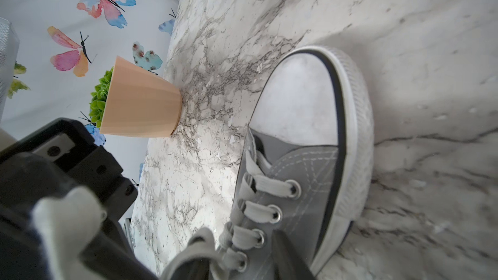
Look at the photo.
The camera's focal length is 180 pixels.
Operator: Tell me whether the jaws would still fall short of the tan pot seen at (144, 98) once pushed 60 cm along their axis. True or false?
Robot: False.
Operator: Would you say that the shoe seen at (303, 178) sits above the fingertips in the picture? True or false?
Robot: True.
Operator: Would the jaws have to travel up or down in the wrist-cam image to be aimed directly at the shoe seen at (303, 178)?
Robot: Up.
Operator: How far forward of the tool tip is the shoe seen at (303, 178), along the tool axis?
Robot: Approx. 1.2 cm.
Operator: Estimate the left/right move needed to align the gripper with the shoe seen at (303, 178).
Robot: Right: 3.3 cm.
